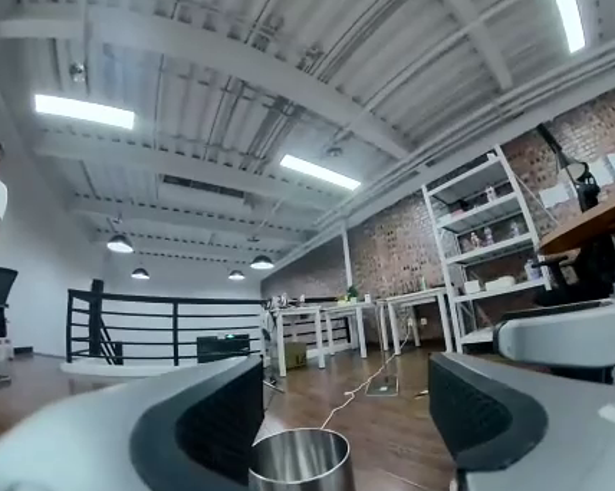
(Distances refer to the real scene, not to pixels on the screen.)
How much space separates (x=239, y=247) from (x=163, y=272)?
8.115ft

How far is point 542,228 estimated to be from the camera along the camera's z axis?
1451 mm

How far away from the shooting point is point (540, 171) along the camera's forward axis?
1.475 m

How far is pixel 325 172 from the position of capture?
2685mm

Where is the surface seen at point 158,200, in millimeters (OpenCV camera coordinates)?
(-2971, -891, 4003)

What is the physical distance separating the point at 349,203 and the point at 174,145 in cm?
296.6

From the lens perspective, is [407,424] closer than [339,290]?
Yes

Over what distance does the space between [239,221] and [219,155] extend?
2.159 metres

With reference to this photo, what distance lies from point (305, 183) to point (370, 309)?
101.17 inches

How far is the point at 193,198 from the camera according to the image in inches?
136.95

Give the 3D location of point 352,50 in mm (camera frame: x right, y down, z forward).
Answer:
(359, -1936, 1699)

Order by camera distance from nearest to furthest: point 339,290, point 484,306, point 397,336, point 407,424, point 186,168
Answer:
point 407,424, point 484,306, point 397,336, point 186,168, point 339,290

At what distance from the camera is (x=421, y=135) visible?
269.6 cm

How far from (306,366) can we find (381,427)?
6.112 feet

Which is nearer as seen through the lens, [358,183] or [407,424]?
[407,424]

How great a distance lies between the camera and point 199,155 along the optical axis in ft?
10.082

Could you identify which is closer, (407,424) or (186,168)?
(407,424)

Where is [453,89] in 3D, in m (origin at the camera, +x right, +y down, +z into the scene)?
(1.656, -1.925, 1.905)

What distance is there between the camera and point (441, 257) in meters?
2.032

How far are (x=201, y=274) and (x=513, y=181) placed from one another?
7.668 meters

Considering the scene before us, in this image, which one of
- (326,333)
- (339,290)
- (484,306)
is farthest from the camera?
(339,290)

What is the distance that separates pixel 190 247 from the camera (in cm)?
613.1

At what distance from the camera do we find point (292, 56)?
5.876ft
